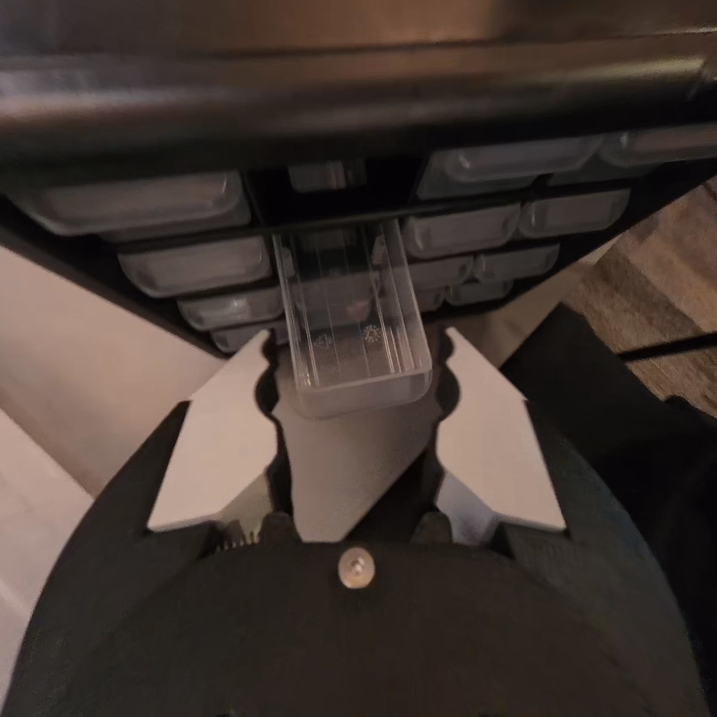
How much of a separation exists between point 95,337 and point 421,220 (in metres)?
0.28

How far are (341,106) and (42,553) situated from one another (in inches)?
13.47

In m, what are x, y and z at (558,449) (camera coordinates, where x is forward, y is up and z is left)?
(0.074, -0.022, -0.049)

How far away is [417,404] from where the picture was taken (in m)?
0.27

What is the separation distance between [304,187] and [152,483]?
11.5cm

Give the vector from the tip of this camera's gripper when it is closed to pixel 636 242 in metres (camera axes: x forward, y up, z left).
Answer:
(1.010, 0.434, -1.075)

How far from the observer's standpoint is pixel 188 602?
4.5cm

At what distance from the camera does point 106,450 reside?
0.24 m

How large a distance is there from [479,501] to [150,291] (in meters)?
0.14

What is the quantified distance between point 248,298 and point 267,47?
0.377 feet

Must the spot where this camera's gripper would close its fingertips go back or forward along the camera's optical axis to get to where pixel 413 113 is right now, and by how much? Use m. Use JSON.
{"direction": "back", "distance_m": 0.078}

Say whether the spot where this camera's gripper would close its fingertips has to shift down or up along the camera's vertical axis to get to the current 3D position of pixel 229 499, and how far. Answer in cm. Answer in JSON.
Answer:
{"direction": "down", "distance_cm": 4.5}

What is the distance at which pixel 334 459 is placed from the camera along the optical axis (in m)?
0.26

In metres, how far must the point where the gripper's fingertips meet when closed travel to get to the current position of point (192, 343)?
0.12

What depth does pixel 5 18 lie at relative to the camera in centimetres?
6.1

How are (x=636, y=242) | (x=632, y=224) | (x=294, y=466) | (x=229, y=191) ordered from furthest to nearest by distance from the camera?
(x=636, y=242) > (x=294, y=466) > (x=632, y=224) > (x=229, y=191)

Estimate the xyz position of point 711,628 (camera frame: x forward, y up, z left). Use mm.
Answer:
(158, -142, -186)

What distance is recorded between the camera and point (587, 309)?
1085 millimetres

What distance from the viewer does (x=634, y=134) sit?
0.10m

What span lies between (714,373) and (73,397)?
1.74 metres

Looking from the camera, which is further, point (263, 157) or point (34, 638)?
point (263, 157)

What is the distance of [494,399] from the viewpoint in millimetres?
89

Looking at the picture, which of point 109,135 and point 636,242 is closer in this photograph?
point 109,135

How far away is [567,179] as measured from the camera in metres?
0.13

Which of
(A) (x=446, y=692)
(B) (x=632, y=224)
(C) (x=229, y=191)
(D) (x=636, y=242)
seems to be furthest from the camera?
(D) (x=636, y=242)

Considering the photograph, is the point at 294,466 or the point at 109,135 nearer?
the point at 109,135

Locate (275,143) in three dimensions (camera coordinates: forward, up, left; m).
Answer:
(0.072, 0.052, 0.020)
